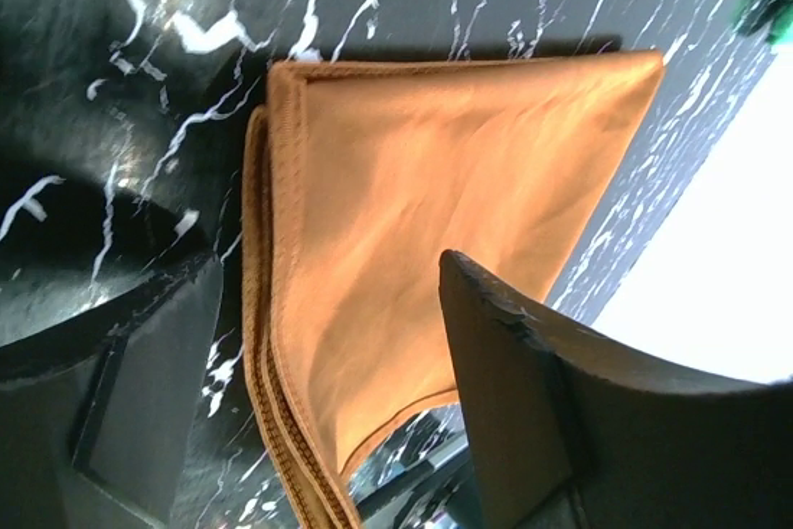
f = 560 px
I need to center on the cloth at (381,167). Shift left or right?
Right, that's it.
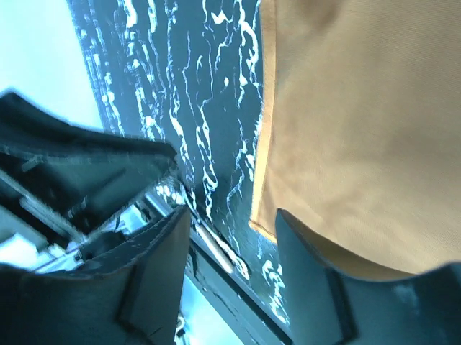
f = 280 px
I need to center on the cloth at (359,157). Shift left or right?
Right, that's it.
